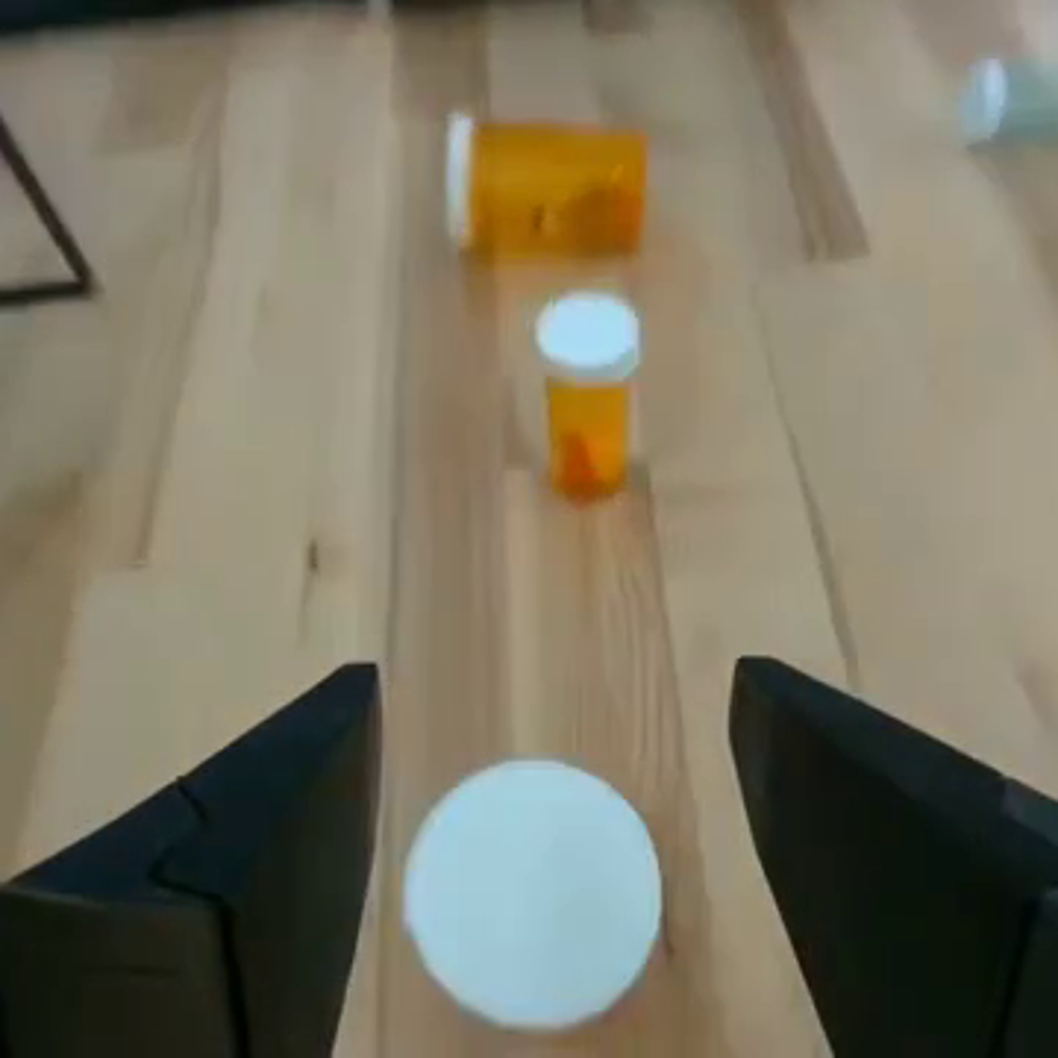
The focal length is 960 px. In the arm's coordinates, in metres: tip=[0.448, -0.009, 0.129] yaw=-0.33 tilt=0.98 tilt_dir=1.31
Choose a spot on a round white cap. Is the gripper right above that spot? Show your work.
Round white cap: pixel (533, 868)
Where the gripper would land: (570, 881)
Gap right in the picture ≈ -0.006 m
Gap up in the picture ≈ 0.002 m
Picture right, in the arm's axes = (cos(yaw), sin(yaw)) = (cos(-0.33), sin(-0.33)) = (0.946, -0.324)
Picture up, in the arm's axes = (-sin(yaw), cos(yaw)) = (0.324, 0.946)
Move = gap right × picture right + gap up × picture up = -0.006 × (0.946, -0.324) + 0.002 × (0.324, 0.946) = (-0.005, 0.004) m
Target = tip + move = (0.448, -0.009) + (-0.005, 0.004) = (0.443, -0.005) m
Length of the move = √((-0.005)² + 0.004²) = 0.006 m
Lined up (within 0.02 m)? 0.006 < 0.02, so yes
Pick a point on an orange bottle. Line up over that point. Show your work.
Orange bottle: pixel (548, 180)
Where the gripper would land: (570, 881)
Gap right in the picture ≈ 0.007 m (measured parallel to the ground, though from here the point appears left of the landing spot)
Gap up in the picture ≈ 0.245 m
Picture right, in the arm's axes = (cos(yaw), sin(yaw)) = (cos(-0.33), sin(-0.33)) = (0.946, -0.324)
Picture up, in the arm's axes = (-sin(yaw), cos(yaw)) = (0.324, 0.946)
Move = gap right × picture right + gap up × picture up = 0.007 × (0.946, -0.324) + 0.245 × (0.324, 0.946) = (0.086, 0.230) m
Target = tip + move = (0.448, -0.009) + (0.086, 0.230) = (0.534, 0.221) m
Length of the move = √(0.086² + 0.230²) = 0.246 m
Lined up already (within 0.02 m)? 0.246 ≥ 0.02, so no
